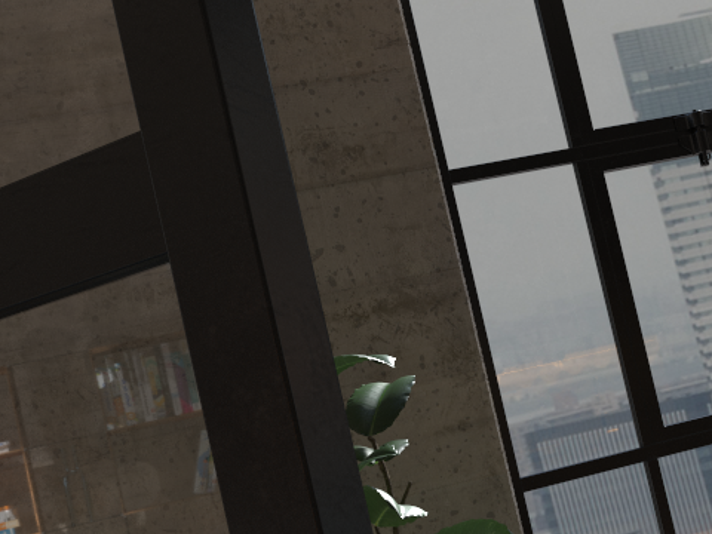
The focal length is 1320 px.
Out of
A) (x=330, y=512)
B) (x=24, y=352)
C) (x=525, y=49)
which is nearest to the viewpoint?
(x=330, y=512)

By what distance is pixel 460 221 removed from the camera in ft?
8.49

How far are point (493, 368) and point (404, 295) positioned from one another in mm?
232

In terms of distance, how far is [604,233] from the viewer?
265 centimetres

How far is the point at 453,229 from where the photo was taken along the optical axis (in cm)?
254

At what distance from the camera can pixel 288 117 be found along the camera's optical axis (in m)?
2.51

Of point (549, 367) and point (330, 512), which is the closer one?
point (330, 512)

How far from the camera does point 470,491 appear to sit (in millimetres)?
2456

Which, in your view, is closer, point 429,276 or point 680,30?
point 429,276

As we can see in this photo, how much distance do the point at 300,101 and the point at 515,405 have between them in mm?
719

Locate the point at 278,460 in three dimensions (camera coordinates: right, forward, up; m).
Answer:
(-0.03, 0.50, -0.07)

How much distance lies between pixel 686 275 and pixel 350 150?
2.45 feet

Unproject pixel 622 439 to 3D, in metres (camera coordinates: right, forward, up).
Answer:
(0.53, 2.60, -0.35)

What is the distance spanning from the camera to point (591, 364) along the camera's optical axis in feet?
8.56

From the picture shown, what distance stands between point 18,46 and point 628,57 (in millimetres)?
2283

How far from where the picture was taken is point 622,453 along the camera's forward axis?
2582 millimetres

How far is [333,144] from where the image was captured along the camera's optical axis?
8.27ft

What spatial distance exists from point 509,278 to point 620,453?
0.42 m

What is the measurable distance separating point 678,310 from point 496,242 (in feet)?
1.35

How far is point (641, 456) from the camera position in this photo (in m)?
2.59

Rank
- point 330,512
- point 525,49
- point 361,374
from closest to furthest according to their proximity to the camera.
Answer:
point 330,512, point 361,374, point 525,49

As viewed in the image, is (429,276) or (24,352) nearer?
(24,352)

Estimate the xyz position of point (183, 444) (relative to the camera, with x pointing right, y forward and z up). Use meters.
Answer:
(-0.07, 0.54, -0.07)
